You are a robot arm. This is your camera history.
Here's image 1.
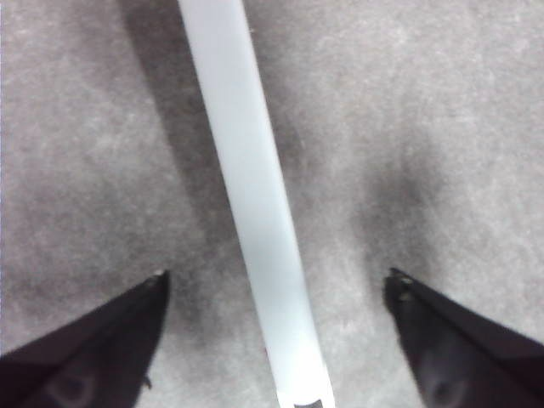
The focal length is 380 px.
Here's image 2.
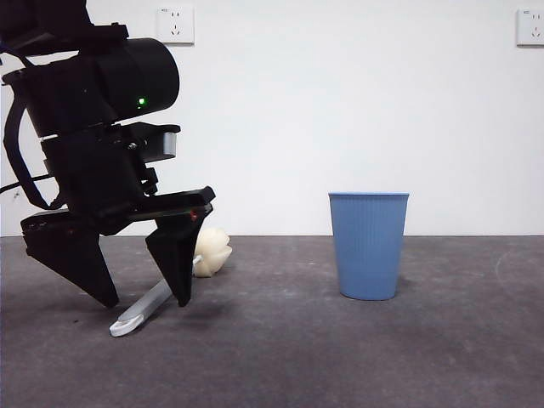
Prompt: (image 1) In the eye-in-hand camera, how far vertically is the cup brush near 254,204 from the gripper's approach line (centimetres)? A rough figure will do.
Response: up 3 centimeters

